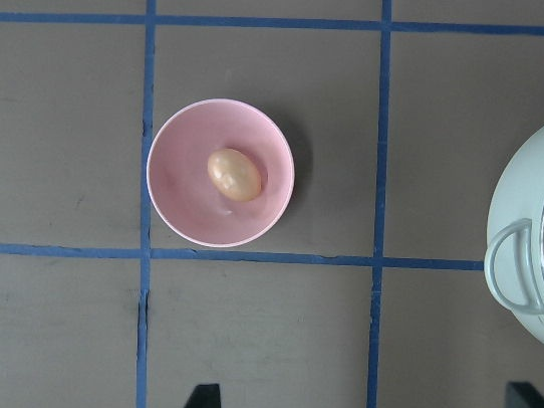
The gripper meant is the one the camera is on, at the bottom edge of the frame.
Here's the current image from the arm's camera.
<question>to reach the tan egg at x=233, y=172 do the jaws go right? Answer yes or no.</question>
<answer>No</answer>
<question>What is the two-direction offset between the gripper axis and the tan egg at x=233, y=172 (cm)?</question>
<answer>It's 10.1 centimeters to the left and 7.9 centimeters up.</answer>
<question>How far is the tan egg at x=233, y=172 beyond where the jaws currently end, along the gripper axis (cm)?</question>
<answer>30.5 centimeters along the approach axis.</answer>
